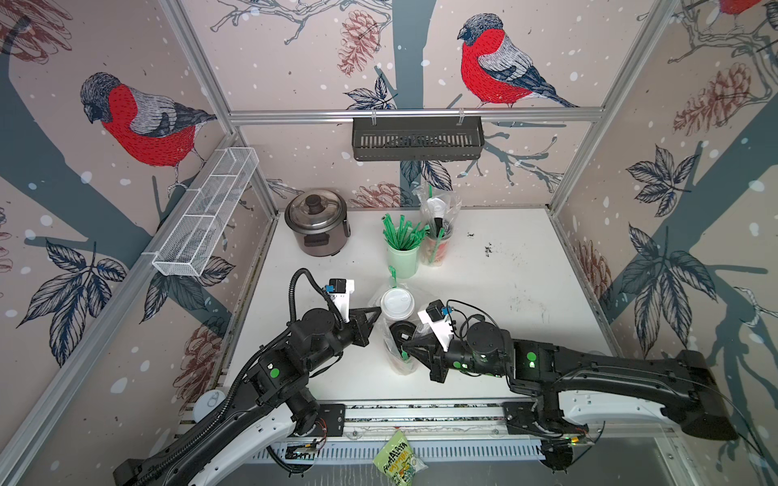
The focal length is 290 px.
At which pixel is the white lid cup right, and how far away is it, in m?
(438, 205), 0.996 m
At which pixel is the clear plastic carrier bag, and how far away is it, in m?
(439, 207), 0.992 m
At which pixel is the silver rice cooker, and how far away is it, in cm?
(319, 223), 93.9 cm
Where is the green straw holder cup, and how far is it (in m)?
(407, 260), 0.964 m
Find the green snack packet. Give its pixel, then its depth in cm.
(396, 456), 69.5 cm
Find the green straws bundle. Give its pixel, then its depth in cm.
(405, 236), 98.0 cm
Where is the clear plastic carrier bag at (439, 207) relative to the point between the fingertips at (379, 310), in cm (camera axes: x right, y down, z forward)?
18.4, -27.5, 28.6
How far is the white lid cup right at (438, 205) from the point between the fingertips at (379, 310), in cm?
44.0
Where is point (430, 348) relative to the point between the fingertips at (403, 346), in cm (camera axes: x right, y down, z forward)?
5.1, -1.8, -5.5
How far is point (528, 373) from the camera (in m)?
0.504
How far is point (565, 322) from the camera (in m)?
0.918
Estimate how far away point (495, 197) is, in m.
1.240
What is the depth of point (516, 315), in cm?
93.9
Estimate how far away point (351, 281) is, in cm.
64.6
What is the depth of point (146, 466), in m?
0.430
